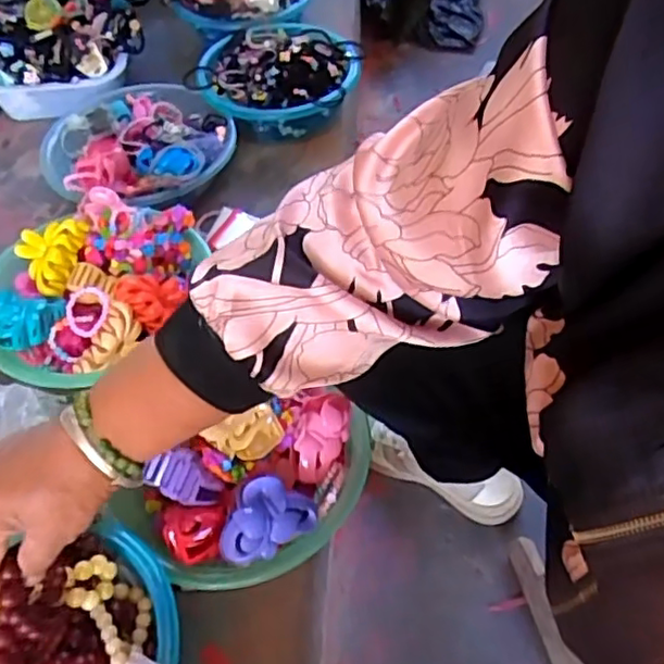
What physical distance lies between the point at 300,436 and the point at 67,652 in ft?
0.747

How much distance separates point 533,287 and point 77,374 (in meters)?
0.491

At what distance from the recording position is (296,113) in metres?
0.891

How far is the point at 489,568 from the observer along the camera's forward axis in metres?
0.775

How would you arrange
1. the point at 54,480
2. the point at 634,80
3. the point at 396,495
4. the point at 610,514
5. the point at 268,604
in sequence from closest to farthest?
1. the point at 634,80
2. the point at 610,514
3. the point at 54,480
4. the point at 268,604
5. the point at 396,495

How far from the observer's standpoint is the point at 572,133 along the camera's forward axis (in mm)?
250

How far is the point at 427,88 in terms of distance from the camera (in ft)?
4.542

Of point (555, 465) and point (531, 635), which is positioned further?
point (531, 635)

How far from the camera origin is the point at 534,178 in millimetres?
262

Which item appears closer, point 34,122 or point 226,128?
point 226,128

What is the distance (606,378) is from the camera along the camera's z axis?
25.3 centimetres

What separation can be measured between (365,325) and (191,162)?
20.34 inches

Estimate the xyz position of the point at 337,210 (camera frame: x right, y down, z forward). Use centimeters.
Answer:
(0.3, -6.8, 37.5)

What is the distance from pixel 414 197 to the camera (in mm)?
333

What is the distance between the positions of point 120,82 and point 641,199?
36.76 inches

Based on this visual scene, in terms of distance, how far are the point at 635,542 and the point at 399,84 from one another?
1259 mm

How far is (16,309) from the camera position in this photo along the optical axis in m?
0.680

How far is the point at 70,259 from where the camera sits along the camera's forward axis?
2.372ft

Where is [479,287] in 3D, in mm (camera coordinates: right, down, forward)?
(71, -22, 320)

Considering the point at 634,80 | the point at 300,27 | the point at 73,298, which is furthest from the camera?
the point at 300,27

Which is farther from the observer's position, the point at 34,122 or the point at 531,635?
the point at 34,122

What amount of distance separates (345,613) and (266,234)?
0.521 meters

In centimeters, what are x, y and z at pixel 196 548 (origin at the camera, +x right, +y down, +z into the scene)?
(-10.6, 16.9, 54.2)
